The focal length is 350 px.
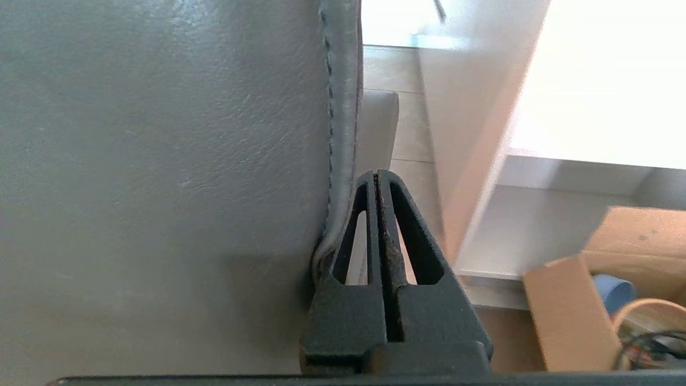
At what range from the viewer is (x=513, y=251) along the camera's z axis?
2.177ft

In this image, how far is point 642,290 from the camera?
620 mm

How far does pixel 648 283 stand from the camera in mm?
607

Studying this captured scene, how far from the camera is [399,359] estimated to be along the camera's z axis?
6.1 centimetres
